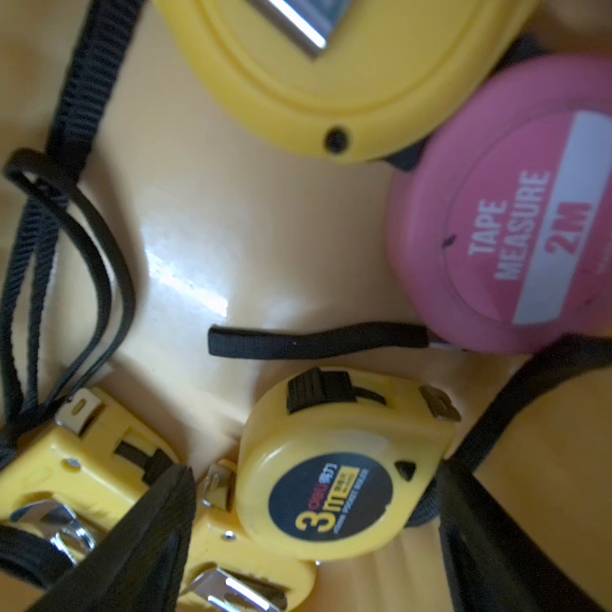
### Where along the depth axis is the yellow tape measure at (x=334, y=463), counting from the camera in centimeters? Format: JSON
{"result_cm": 10.1}

